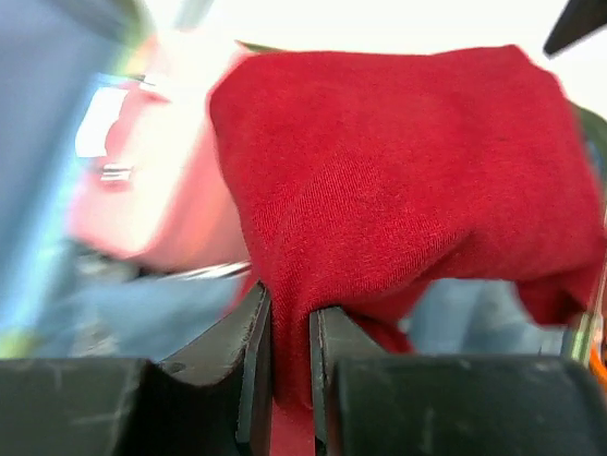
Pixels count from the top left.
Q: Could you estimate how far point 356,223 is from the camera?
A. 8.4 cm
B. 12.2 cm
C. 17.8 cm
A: B. 12.2 cm
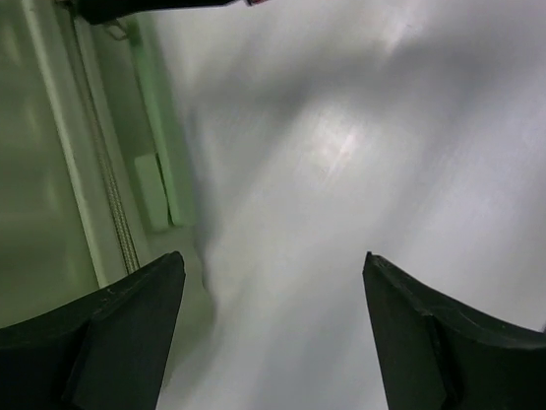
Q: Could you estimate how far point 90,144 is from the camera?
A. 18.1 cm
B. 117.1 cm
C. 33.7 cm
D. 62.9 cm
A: A. 18.1 cm
